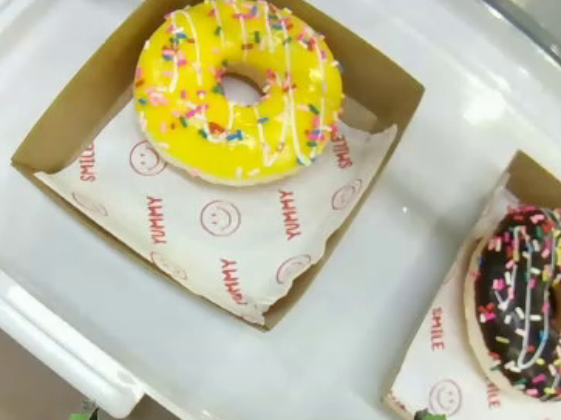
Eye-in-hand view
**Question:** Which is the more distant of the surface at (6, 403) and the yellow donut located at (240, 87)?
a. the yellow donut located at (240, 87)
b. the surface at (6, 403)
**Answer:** a

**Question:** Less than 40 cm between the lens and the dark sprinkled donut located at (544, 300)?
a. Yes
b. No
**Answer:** a

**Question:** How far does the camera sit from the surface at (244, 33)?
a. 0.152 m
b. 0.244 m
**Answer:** b

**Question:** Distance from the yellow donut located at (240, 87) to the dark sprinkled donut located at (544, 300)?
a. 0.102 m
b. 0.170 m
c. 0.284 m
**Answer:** b

